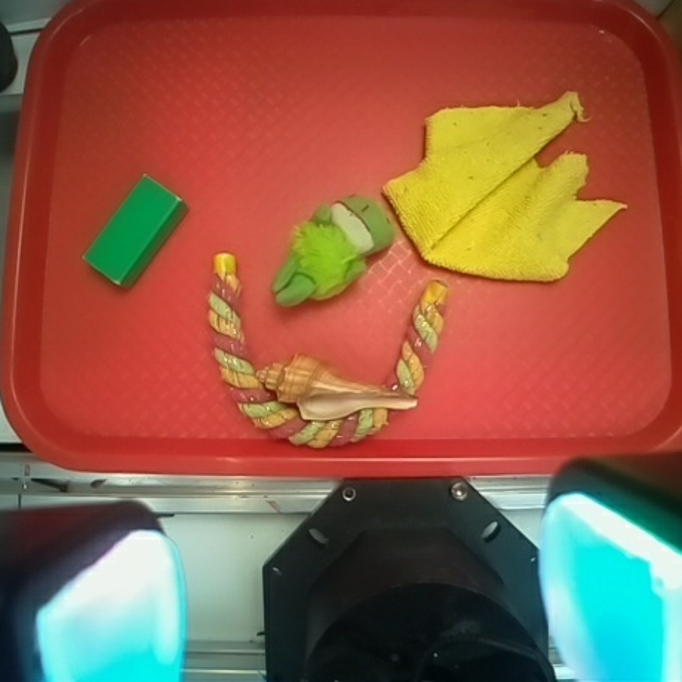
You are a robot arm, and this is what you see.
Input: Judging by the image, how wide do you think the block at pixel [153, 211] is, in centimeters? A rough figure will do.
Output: around 3 cm
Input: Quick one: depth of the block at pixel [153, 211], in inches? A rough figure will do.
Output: around 11 in
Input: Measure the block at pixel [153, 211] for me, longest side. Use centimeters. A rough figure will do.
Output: around 6 cm
